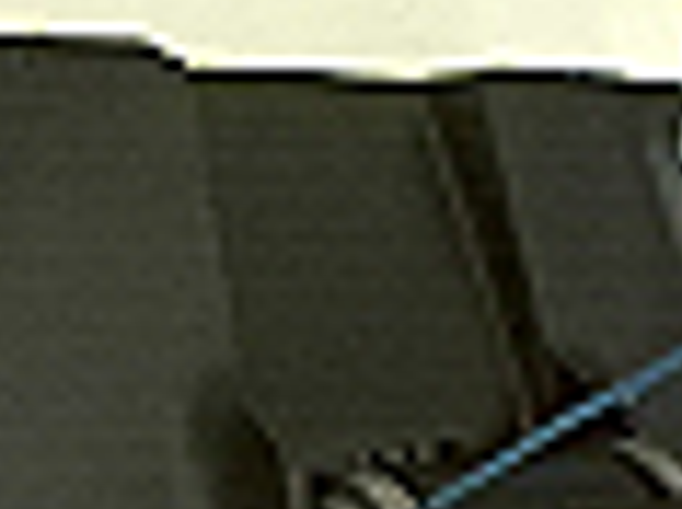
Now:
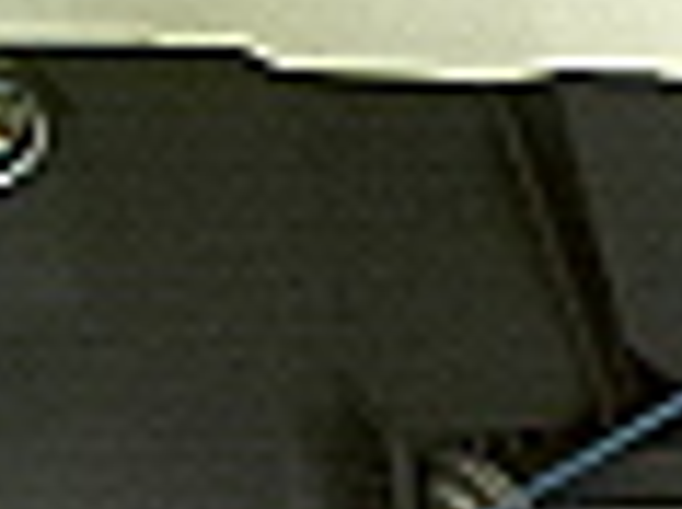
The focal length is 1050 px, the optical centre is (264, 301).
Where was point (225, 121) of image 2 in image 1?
[116, 118]
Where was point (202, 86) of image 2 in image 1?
[94, 76]
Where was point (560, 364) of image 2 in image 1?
[478, 373]
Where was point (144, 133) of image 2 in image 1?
[27, 130]
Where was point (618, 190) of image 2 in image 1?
[538, 191]
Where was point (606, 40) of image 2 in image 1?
[539, 40]
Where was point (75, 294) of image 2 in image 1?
out of view
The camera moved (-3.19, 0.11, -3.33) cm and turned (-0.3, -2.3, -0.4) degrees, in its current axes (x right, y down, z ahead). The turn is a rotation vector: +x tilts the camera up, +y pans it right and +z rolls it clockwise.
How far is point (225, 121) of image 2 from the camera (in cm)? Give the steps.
In image 1: (116, 118)
Lens distortion: small
Corrected for the turn = (116, 118) rotated by (0.3, 2.3, 0.4) degrees = (160, 112)
Parallax in x = 160 − 225 = -65 px
Pixels from centre = 160 − 264 = -104 px
Depth = (focal length × move right − pixels from centre × move ahead) / parallax = (1050 × (-3.19) − (-104) × (-3.33)) / (-65) = (-3349.5 − 346.32) / (-65) = -3695.82 / (-65) = 56.9 cm
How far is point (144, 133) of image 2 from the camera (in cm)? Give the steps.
In image 1: (27, 130)
Lens distortion: small
Corrected for the turn = (27, 130) rotated by (0.3, 2.3, 0.4) degrees = (72, 124)
Parallax in x = 72 − 144 = -72 px
Pixels from centre = 72 − 264 = -192 px
Depth = (focal length × move right − pixels from centre × move ahead) / parallax = (1050 × (-3.19) − (-192) × (-3.33)) / (-72) = (-3349.5 − 639.36) / (-72) = -3988.86 / (-72) = 55.4 cm
